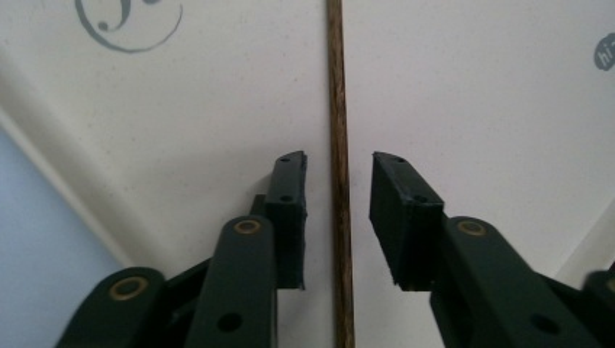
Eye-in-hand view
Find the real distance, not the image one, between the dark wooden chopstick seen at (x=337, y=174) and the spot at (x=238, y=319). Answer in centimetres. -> About 7.8 centimeters
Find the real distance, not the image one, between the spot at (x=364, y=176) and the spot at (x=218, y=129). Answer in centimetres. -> About 5.9 centimeters
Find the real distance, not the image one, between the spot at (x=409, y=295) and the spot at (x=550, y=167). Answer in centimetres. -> About 11.2 centimeters
